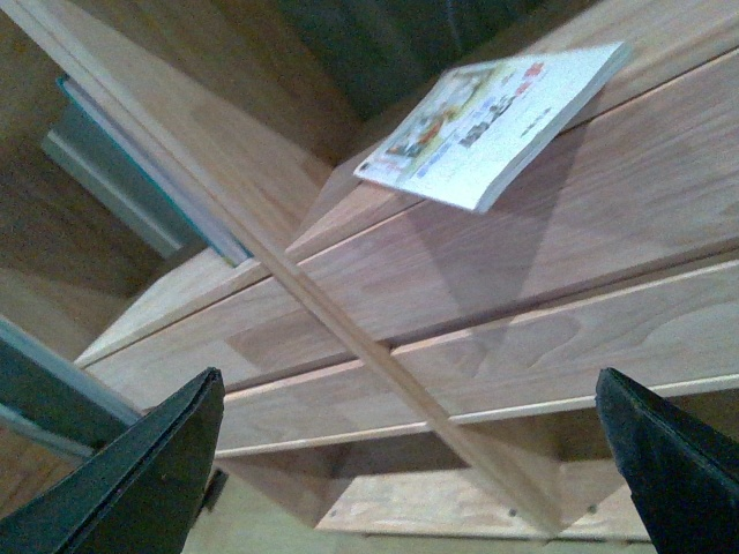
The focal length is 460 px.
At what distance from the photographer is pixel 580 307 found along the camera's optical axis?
40.5 cm

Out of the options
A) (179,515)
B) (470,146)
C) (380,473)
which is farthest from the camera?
(380,473)

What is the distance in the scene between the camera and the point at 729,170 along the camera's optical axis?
286 millimetres

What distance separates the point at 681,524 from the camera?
3.01 inches

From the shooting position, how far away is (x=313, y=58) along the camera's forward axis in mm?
626

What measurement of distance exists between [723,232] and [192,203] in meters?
0.462

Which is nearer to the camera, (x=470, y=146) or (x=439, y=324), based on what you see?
(x=470, y=146)

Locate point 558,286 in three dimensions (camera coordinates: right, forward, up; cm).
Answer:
(16.2, 39.3, -0.4)

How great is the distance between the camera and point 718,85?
256mm

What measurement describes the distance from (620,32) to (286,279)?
1.170 feet

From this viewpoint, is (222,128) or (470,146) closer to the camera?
(470,146)

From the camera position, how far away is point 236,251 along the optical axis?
1.700ft

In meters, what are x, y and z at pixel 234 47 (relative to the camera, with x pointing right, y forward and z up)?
(-0.147, 0.501, 0.258)

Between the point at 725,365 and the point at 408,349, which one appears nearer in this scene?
the point at 725,365

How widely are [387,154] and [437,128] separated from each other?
5.7 cm

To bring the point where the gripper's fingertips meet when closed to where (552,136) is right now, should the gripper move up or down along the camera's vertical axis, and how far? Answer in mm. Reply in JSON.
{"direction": "up", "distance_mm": 109}

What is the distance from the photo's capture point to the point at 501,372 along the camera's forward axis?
1.632 feet

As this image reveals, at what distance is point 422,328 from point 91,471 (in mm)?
436

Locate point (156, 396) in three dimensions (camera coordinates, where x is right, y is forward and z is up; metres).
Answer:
(-0.377, 0.811, -0.203)

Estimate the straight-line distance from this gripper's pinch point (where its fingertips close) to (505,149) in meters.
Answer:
0.221

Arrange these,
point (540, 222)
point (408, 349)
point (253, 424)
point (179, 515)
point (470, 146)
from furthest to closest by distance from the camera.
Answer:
point (253, 424)
point (408, 349)
point (540, 222)
point (470, 146)
point (179, 515)

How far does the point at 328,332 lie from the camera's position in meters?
0.534

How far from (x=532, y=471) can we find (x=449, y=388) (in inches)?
11.67

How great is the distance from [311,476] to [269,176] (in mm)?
861

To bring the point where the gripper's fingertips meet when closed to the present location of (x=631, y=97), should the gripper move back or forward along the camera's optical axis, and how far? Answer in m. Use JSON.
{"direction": "forward", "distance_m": 0.174}

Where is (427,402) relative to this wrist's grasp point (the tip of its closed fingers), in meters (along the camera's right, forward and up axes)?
(0.067, 0.478, -0.129)

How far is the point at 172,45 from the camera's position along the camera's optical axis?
43.3cm
